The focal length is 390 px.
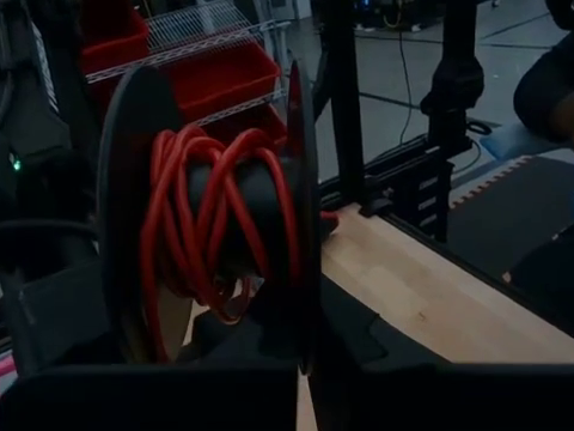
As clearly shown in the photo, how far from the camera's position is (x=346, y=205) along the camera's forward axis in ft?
2.280

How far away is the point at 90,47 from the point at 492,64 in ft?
11.024

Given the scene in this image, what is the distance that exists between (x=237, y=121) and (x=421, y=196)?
58.96 inches

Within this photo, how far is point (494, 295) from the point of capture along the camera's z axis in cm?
47.0

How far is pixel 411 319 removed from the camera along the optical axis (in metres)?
0.462

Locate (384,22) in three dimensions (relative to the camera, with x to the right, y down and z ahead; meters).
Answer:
(1.266, -2.533, 5.140)

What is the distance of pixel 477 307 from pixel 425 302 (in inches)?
2.26

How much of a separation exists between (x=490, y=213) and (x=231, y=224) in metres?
1.966

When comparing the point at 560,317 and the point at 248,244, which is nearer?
the point at 248,244

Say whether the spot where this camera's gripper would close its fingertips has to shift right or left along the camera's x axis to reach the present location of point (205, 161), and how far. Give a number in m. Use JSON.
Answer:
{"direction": "left", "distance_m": 0.027}

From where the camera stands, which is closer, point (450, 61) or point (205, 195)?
point (205, 195)

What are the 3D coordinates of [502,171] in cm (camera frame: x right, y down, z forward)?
(115.1, -23.4, 212.6)

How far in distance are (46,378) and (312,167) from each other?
0.221ft

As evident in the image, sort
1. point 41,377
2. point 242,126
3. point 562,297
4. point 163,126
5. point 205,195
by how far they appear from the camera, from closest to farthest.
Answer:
point 41,377
point 205,195
point 163,126
point 562,297
point 242,126

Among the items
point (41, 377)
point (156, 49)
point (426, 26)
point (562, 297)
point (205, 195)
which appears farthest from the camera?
point (426, 26)

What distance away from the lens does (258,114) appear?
6.972 feet

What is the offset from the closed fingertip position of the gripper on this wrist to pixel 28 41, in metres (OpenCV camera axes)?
(-0.220, -0.165, 0.199)

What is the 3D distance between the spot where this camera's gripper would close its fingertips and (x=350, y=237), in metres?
0.515

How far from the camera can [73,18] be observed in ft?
1.318

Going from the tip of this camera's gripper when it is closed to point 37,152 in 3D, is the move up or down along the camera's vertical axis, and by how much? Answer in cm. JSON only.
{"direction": "up", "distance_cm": 6.4}

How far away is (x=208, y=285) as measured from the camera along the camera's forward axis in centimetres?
10.0

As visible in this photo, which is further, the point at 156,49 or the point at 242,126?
the point at 242,126

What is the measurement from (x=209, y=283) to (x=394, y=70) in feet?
14.023

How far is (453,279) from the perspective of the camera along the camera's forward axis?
504 mm

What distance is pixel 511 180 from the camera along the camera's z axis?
80.39 inches

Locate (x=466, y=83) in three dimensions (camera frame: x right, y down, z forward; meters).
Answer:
(0.313, -0.231, 0.691)

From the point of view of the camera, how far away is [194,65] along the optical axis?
1.905 m
